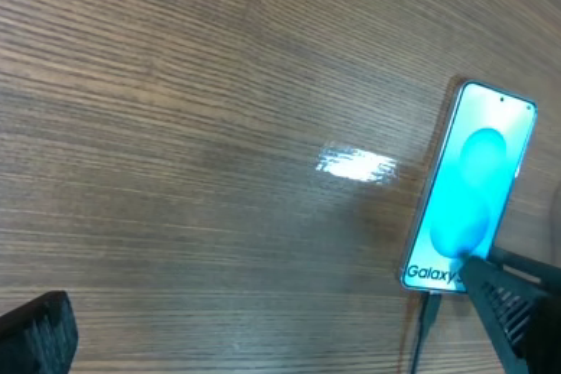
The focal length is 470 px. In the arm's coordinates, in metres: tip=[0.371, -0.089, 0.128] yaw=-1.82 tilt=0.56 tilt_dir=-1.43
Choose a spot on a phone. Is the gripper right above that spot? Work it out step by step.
Phone: pixel (491, 120)
Where the gripper would land: (147, 156)
Gap right in the image ≈ 0.224 m
Gap up in the image ≈ 0.000 m
Image right, in the arm's axes = (cos(yaw), sin(yaw)) = (cos(-1.82), sin(-1.82)) = (-0.247, -0.969)
Image up, in the arm's axes = (-sin(yaw), cos(yaw)) = (0.969, -0.247)
Move = gap right · image right + gap up · image up = 0.224 · (-0.247, -0.969) + 0.000 · (0.969, -0.247) = (-0.055, -0.217) m
Goal = tip + move = (0.371, -0.089) + (-0.055, -0.217) = (0.316, -0.306) m
Length of the move = √((-0.055)² + (-0.217)²) = 0.224 m
Lined up (within 0.02 m)? 0.224 ≥ 0.02, so no
